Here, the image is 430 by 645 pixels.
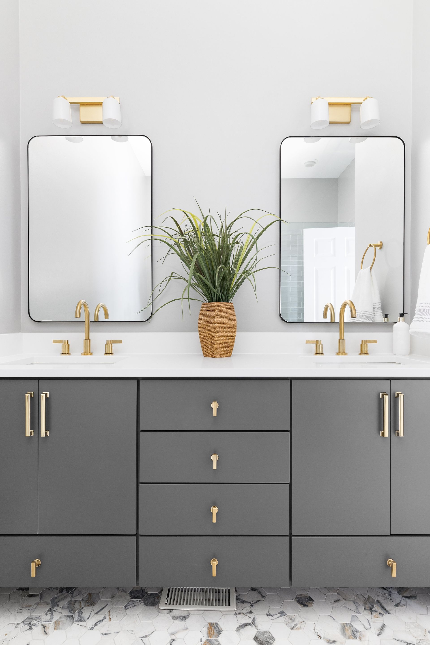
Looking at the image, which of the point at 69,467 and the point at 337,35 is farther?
the point at 337,35

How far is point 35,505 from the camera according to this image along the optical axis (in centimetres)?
118

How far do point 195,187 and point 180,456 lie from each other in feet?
3.78

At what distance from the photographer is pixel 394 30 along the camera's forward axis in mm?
1642

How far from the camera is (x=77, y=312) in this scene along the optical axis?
1514 mm

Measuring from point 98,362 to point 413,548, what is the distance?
1296mm

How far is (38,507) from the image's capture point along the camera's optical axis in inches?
46.6

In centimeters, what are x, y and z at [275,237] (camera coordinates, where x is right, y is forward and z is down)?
(27, 168, -39)

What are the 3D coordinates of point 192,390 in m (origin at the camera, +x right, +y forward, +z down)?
(-0.07, 1.19, 0.22)

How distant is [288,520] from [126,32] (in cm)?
207

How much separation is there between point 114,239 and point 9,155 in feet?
1.83

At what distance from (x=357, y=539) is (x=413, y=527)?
7.1 inches

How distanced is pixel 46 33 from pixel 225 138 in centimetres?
93

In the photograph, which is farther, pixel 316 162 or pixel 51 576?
pixel 316 162

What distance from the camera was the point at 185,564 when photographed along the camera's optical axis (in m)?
1.18

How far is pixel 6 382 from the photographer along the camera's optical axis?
119 centimetres

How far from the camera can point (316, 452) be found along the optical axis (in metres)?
1.18

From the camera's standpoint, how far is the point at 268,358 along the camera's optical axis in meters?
1.53

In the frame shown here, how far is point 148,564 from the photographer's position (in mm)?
1184

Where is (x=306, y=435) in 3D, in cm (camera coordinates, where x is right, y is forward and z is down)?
(29, 119, 36)
